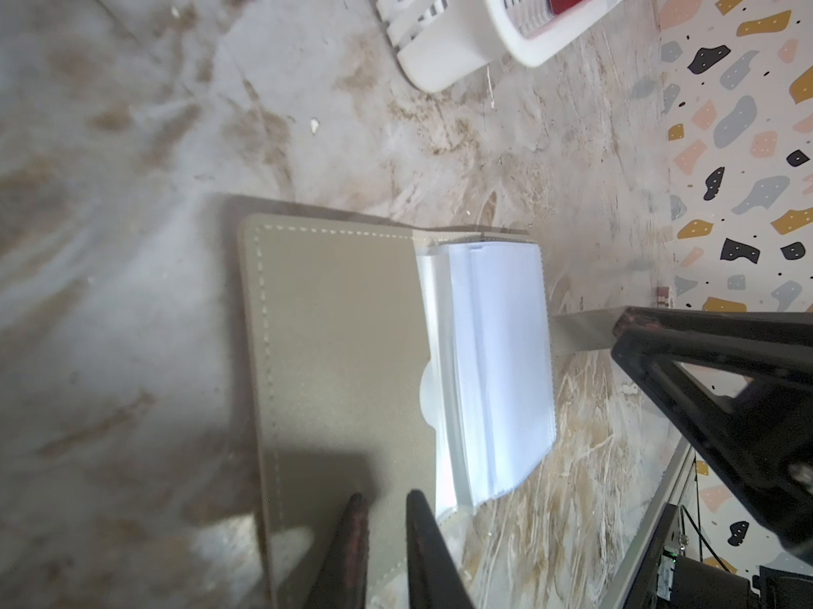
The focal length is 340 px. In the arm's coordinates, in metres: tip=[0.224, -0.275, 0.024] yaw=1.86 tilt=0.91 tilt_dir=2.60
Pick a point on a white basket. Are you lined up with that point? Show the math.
White basket: at (448, 36)
Where the gripper would land if it went straight down: (381, 507)
Error right in the picture: about 0.009 m
Error up in the picture: about 0.128 m
Picture right, in the arm's axes = (cos(yaw), sin(yaw)) = (cos(1.86), sin(1.86)) = (-0.285, 0.958)
Picture up, in the arm's axes = (-sin(yaw), cos(yaw)) = (-0.958, -0.285)
Move = error right * picture right + error up * picture up = 0.009 * (-0.285, 0.958) + 0.128 * (-0.958, -0.285) = (-0.125, -0.028) m
New position = tip + move = (0.224, -0.275) + (-0.125, -0.028) = (0.099, -0.303) m
Length of the move = sqrt((-0.125)^2 + (-0.028)^2) = 0.128 m
Lined up (within 0.02 m)? 0.128 >= 0.02, so no
